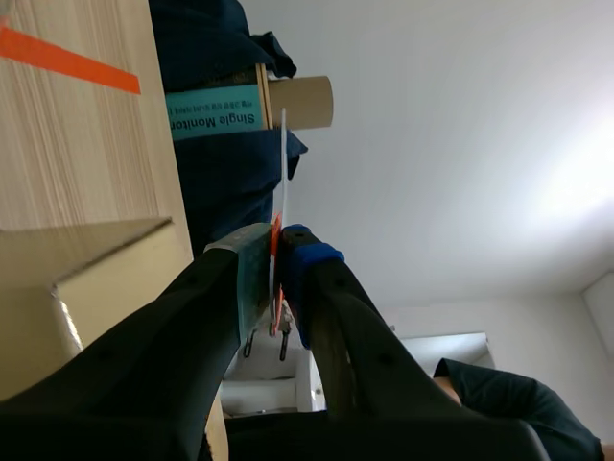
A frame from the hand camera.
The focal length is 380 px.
### Which one is more in the foreground, the point at (582, 125) or the point at (418, 266)?
point at (582, 125)

### From the camera, how far is the point at (276, 347)? Measure in meters. Roughly is fine. Digits only.
2.5

### Tell me how far into the scene the point at (504, 155) sits, measured from the camera. Measure in meters. Roughly is fine. Digits only.
1.3

